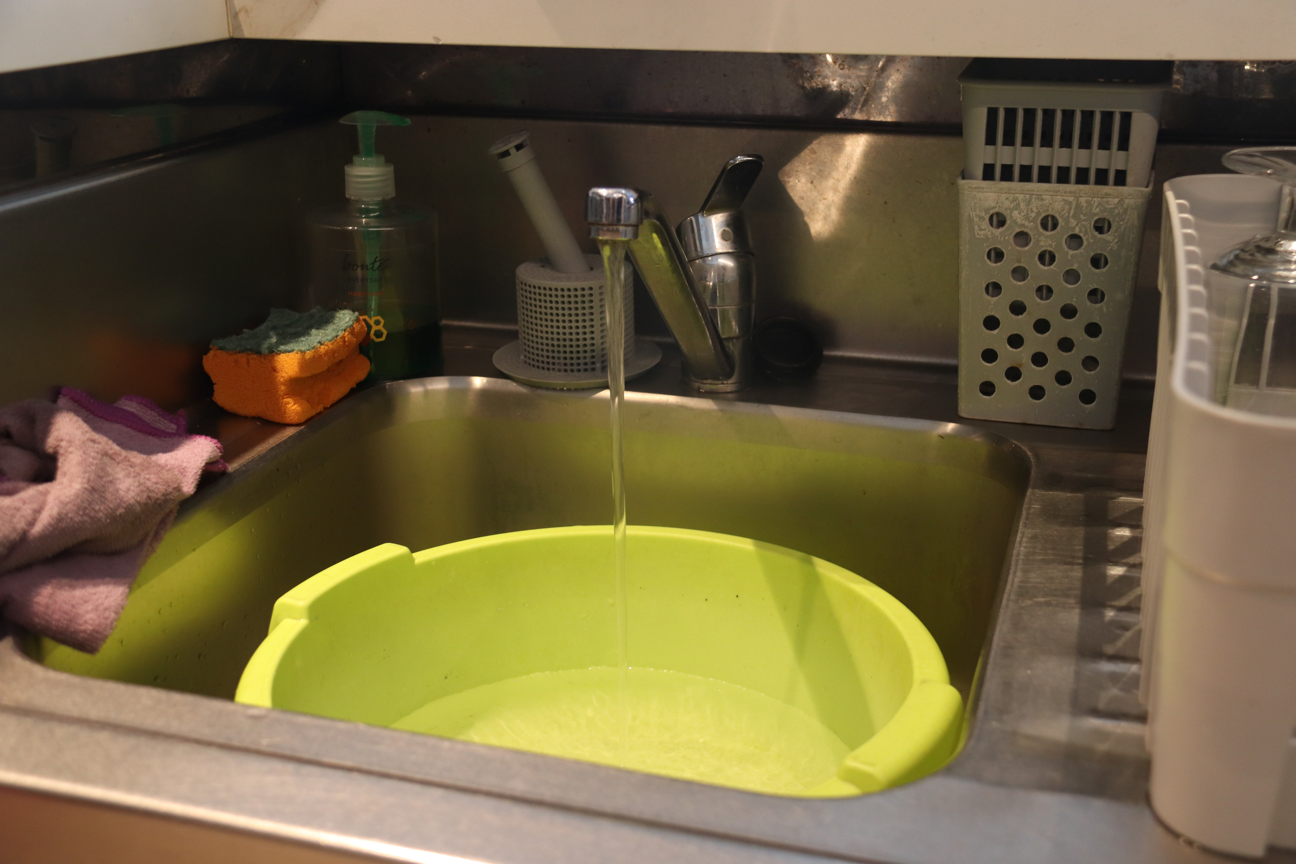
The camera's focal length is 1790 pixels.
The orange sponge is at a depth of 111.5 centimetres.
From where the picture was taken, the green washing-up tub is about 110.0 centimetres away.
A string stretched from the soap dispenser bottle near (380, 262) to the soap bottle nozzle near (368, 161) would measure 7.0 centimetres.
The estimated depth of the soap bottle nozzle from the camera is 116.7 centimetres.
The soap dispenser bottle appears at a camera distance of 119.8 centimetres.
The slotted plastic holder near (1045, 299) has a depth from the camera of 108.7 centimetres.
